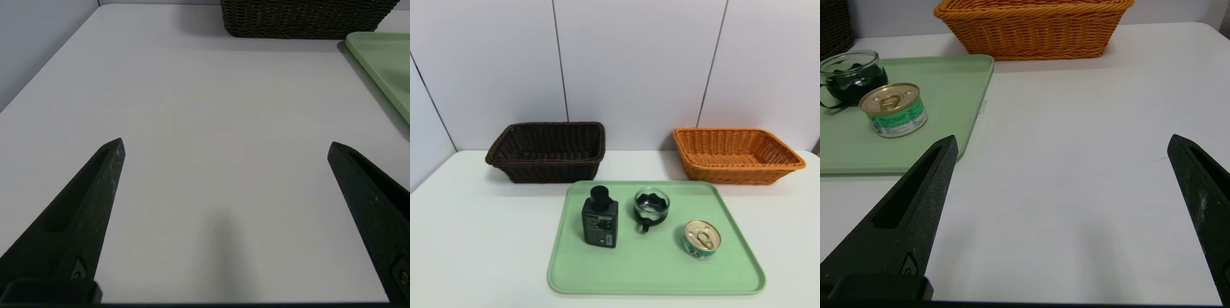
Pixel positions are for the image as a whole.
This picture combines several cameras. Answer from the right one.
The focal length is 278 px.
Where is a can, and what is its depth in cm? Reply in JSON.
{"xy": [893, 110], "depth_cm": 29.1}
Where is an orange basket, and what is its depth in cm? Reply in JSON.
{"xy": [1031, 30], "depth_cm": 40.9}
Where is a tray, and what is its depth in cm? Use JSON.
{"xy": [951, 86], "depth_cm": 39.9}
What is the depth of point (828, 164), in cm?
28.5
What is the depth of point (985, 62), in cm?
44.9
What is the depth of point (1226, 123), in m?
0.30
